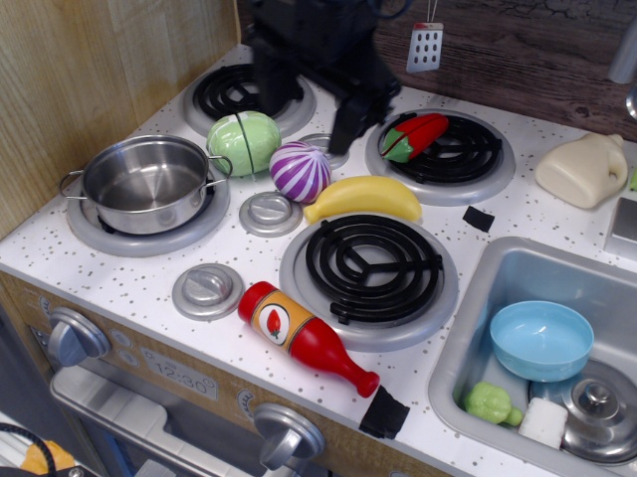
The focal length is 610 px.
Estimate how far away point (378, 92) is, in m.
0.337
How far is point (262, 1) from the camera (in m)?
0.345
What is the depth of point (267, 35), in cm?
35.1
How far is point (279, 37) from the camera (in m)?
0.355
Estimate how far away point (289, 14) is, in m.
0.342
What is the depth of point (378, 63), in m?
0.331
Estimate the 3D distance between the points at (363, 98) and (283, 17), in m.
0.065
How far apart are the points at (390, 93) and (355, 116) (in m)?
0.025
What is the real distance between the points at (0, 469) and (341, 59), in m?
0.256
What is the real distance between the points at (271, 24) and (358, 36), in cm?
5.0
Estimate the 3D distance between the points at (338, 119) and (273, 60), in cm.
5.3
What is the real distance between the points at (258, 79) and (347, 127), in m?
0.068
